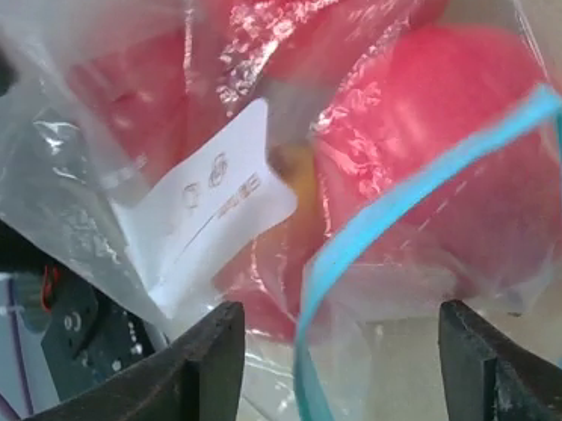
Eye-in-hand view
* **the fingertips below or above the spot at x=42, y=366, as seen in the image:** Above.
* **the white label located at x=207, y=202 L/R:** Left.
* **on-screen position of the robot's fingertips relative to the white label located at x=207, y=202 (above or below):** Below.
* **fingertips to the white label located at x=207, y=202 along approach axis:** 0.03 meters.
